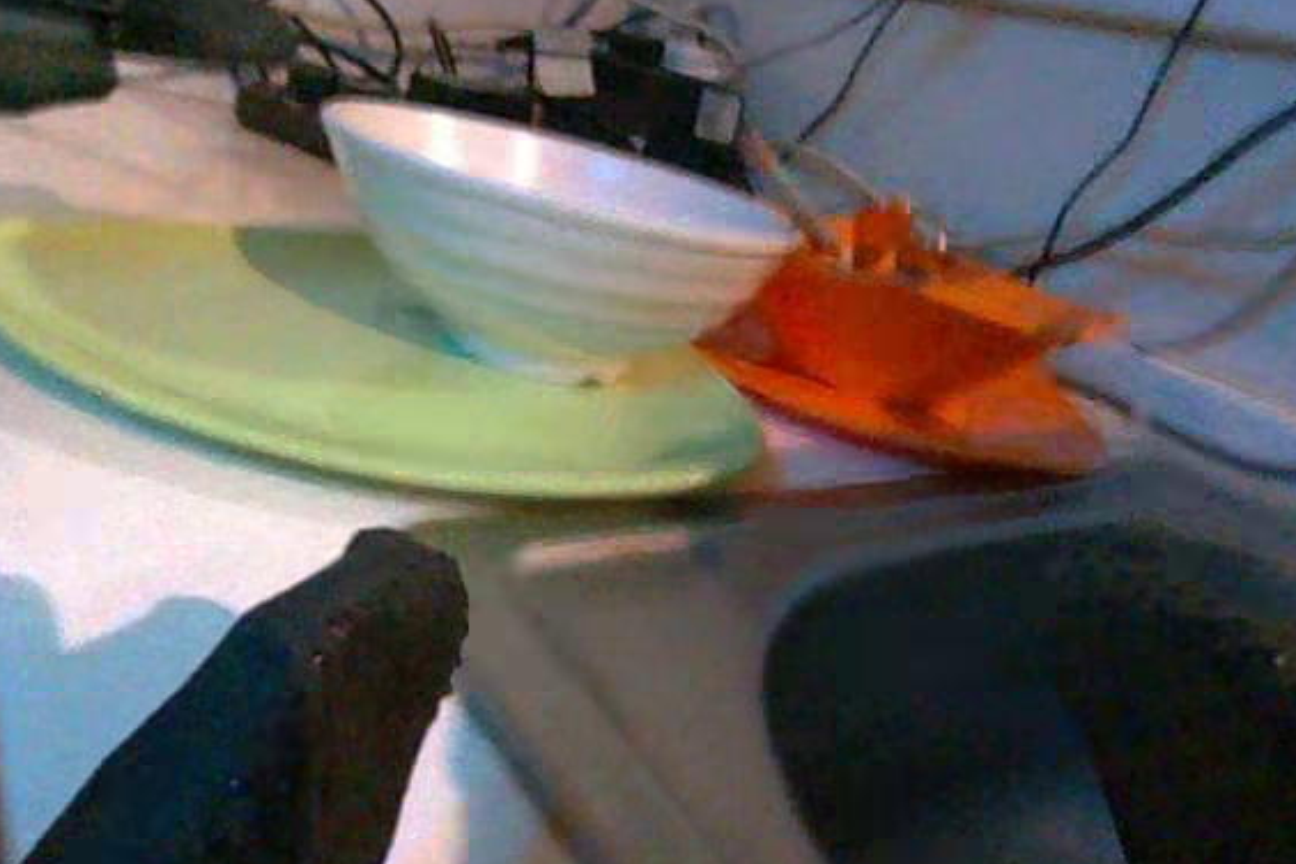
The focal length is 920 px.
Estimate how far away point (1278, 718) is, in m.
0.069
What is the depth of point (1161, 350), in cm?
51.7
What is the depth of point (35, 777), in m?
0.132
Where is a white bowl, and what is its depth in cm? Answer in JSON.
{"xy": [568, 256], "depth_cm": 25.5}
